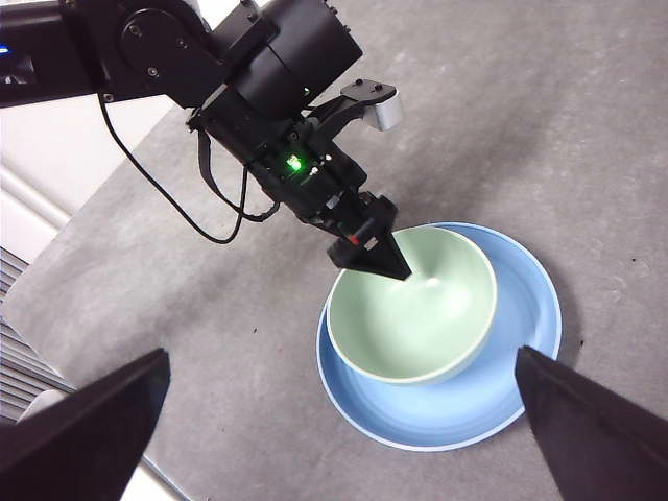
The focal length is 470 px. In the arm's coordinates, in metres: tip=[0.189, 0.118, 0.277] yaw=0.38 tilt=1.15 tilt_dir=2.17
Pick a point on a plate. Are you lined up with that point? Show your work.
Plate: pixel (482, 389)
Where the gripper would land if lowered vertically: below the image
Offset right in the image ≈ -0.002 m
Offset up in the image ≈ 0.098 m
Image right, in the arm's axes = (cos(yaw), sin(yaw)) = (cos(0.38), sin(0.38)) = (0.929, 0.371)
Image up, in the arm's axes = (-sin(yaw), cos(yaw)) = (-0.371, 0.929)
Move = offset right * image right + offset up * image up = -0.002 * (0.929, 0.371) + 0.098 * (-0.371, 0.929) = (-0.038, 0.090) m
Target = tip + move = (0.189, 0.118) + (-0.038, 0.090) = (0.151, 0.208) m
Length of the move = sqrt((-0.038)^2 + 0.090^2) = 0.098 m
Lined up (within 0.02 m)? 0.098 >= 0.02, so no
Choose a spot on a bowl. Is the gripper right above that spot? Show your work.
Bowl: pixel (412, 307)
Where the gripper would land if lowered vertically: below the image
Offset right in the image ≈ -0.046 m
Offset up in the image ≈ 0.180 m
Image right, in the arm's axes = (cos(yaw), sin(yaw)) = (cos(0.38), sin(0.38)) = (0.929, 0.371)
Image up, in the arm's axes = (-sin(yaw), cos(yaw)) = (-0.371, 0.929)
Move = offset right * image right + offset up * image up = -0.046 * (0.929, 0.371) + 0.180 * (-0.371, 0.929) = (-0.110, 0.150) m
Target = tip + move = (0.189, 0.118) + (-0.110, 0.150) = (0.079, 0.268) m
Length of the move = sqrt((-0.110)^2 + 0.150^2) = 0.186 m
Lined up (within 0.02 m)? 0.186 >= 0.02, so no
